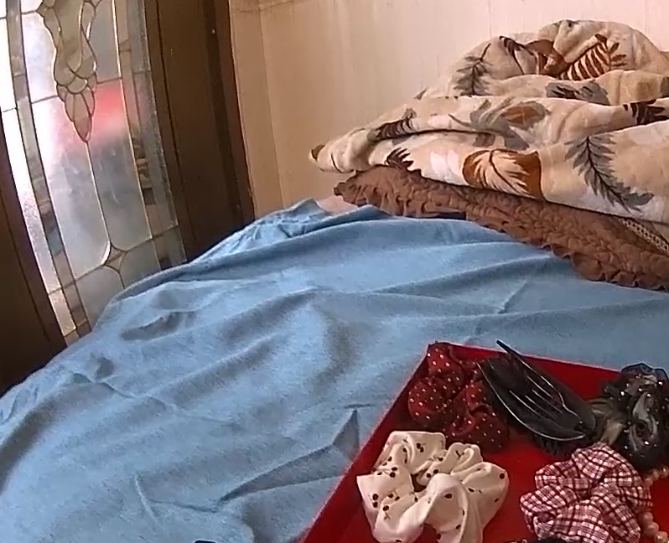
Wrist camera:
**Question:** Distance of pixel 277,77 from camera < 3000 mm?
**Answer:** Yes

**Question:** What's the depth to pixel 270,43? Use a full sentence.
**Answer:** The distance between the camera and pixel 270,43 comes out to 1237 mm.

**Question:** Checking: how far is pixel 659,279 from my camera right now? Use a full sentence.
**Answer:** The depth of pixel 659,279 is 551 mm.

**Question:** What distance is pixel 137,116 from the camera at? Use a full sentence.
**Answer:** Relative to the camera, pixel 137,116 sits at a depth of 1038 mm.

